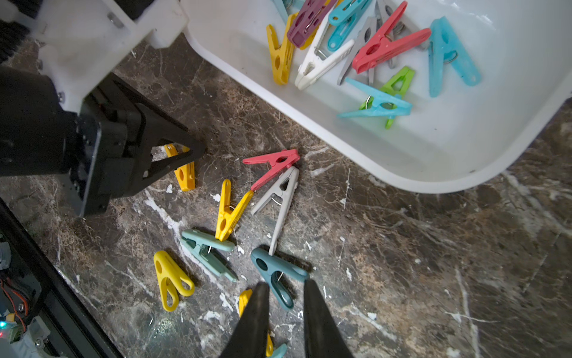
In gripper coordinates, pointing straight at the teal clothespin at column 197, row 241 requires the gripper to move down.
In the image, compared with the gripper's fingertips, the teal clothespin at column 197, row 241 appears higher.
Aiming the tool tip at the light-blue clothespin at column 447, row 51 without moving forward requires 12.4 cm to the right and 10.0 cm up.
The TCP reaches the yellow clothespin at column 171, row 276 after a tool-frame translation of 11.8 cm to the left, 9.0 cm down and 7.9 cm forward.
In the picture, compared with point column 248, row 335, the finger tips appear higher.
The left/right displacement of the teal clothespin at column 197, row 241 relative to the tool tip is 9.0 cm to the left.
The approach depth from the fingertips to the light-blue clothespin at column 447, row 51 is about 11.7 cm.
